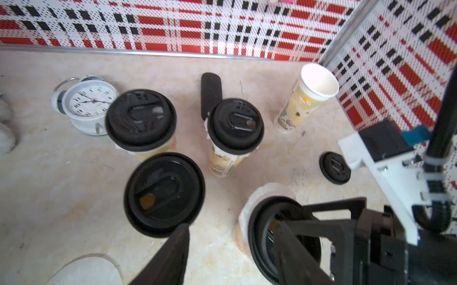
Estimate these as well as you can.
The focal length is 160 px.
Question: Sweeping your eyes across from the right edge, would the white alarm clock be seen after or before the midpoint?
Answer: after

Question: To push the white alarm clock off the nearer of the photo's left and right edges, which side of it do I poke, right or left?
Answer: right

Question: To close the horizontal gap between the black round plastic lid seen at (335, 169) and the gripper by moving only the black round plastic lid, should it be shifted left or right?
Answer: left

